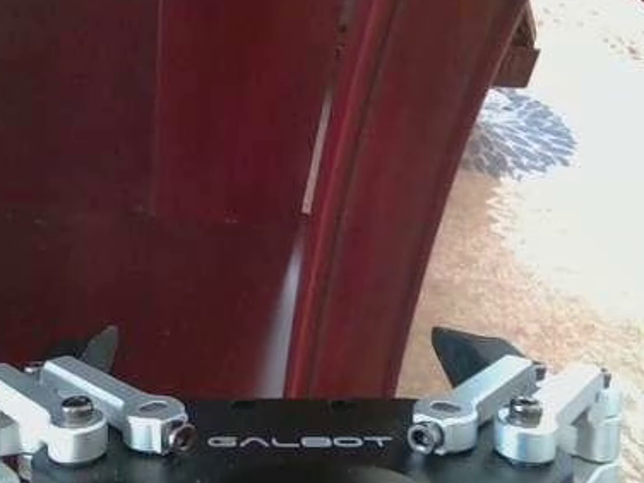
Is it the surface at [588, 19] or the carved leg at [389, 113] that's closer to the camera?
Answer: The carved leg at [389, 113].
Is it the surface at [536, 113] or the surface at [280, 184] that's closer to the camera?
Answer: The surface at [280, 184].
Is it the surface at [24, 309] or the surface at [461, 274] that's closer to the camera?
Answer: The surface at [24, 309].
